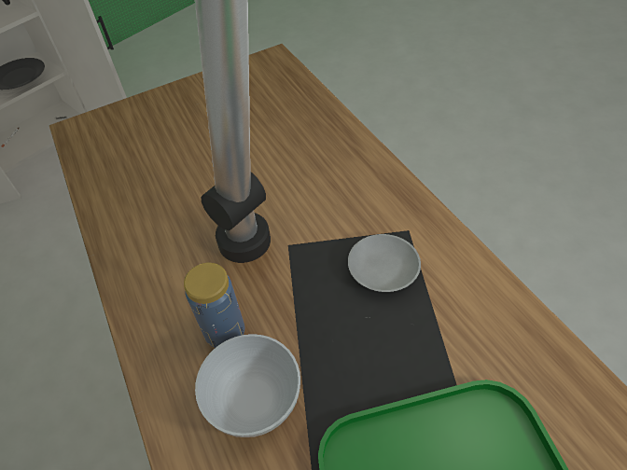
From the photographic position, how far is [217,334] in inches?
27.27

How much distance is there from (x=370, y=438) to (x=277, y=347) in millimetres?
162

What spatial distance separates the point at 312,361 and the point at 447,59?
1.955 metres

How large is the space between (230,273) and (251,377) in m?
0.185

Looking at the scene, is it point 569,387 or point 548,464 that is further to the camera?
point 569,387

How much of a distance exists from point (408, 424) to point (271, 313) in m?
0.246

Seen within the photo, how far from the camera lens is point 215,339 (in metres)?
0.705

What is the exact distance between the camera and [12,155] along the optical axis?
6.705ft

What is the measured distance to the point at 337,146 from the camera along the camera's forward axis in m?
0.998

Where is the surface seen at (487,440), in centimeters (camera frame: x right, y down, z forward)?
(21.0, 24.9, 63.2)

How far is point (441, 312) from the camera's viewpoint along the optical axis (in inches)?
29.61

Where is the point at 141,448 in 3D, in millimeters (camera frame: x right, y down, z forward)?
(-440, 545, 1282)

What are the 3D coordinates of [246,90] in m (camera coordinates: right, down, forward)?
(-0.077, -0.165, 0.582)

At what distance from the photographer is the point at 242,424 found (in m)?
0.652

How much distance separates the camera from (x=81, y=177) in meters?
0.985

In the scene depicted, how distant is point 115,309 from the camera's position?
0.784m

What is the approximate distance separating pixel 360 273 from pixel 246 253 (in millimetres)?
181

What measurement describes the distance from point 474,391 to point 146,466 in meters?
0.930

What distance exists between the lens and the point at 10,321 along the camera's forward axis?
1545mm
